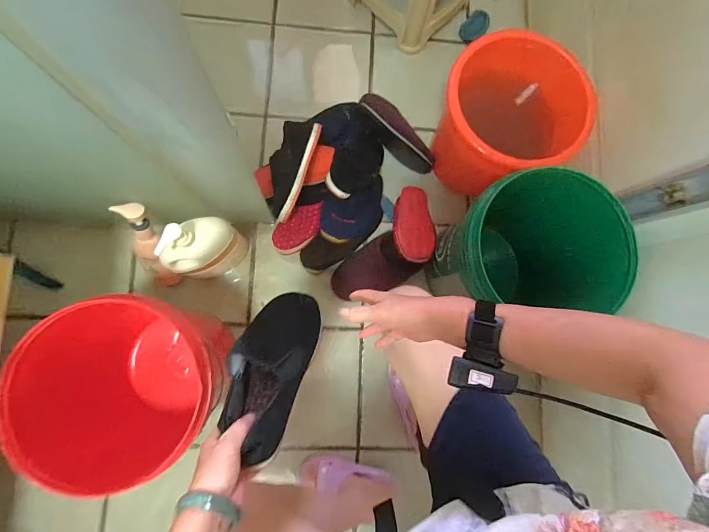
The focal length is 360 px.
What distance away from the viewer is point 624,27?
740mm

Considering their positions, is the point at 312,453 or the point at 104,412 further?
the point at 312,453

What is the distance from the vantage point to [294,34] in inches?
51.25

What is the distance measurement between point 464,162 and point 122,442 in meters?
0.910

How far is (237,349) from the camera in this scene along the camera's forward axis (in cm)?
48.0

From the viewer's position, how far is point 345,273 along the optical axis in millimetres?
917

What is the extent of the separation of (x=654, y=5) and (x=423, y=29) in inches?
20.57

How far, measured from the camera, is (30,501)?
870mm

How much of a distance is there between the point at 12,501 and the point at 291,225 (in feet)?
3.235

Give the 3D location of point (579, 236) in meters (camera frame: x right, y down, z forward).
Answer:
(0.447, -0.059, 0.716)

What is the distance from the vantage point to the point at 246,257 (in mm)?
938

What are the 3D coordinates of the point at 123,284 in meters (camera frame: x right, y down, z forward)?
(-0.590, 0.049, 0.909)

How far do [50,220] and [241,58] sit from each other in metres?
0.708

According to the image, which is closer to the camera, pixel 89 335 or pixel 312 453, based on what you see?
pixel 89 335

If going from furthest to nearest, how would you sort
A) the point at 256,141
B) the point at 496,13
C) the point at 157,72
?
the point at 496,13, the point at 256,141, the point at 157,72

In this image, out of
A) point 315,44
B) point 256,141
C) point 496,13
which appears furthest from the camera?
point 315,44

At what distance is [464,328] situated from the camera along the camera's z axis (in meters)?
0.401

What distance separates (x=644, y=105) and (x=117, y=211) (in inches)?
41.22

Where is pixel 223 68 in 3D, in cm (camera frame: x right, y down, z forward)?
(-38.8, -58.1, 104.7)

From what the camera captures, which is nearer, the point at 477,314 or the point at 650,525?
the point at 650,525

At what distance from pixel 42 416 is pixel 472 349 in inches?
26.28

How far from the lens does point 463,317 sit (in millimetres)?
402

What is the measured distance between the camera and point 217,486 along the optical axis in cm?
39.0
